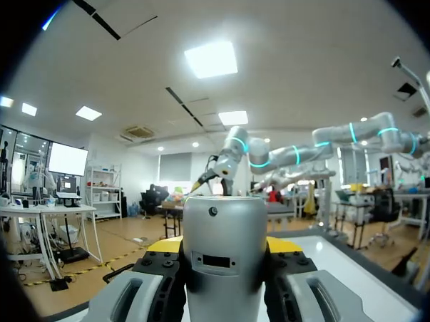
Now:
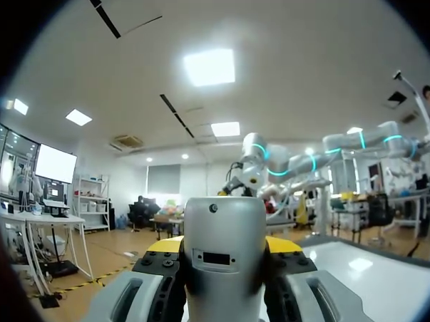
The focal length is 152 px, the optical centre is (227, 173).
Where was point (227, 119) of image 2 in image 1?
[234, 108]
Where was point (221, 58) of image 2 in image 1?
[222, 50]
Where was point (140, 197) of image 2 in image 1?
[152, 185]
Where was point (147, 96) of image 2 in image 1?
[154, 90]
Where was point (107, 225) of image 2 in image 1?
[119, 213]
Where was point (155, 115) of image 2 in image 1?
[162, 107]
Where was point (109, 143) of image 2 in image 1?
[120, 135]
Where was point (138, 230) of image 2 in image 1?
[149, 217]
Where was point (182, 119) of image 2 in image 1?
[190, 109]
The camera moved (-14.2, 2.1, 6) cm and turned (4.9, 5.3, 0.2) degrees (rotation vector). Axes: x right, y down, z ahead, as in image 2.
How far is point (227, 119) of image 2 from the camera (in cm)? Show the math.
Same point in image 1: (234, 108)
Lens distortion: too large to triangulate
Depth ≈ 298.6 cm
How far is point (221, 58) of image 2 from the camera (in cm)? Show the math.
Same point in image 1: (222, 50)
Lens distortion: too large to triangulate
Depth ≈ 141.6 cm
